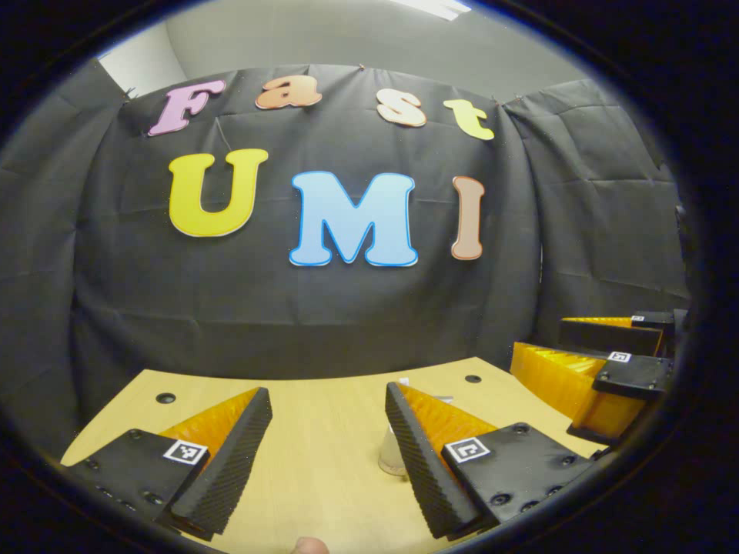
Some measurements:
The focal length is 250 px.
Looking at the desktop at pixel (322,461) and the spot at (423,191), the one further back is the spot at (423,191).
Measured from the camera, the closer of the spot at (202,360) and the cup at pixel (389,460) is the cup at pixel (389,460).
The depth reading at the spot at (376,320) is 71.8 cm.
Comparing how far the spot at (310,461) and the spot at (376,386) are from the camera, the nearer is the spot at (310,461).
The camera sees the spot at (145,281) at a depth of 47.5 cm.
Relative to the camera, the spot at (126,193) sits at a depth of 41.5 cm.
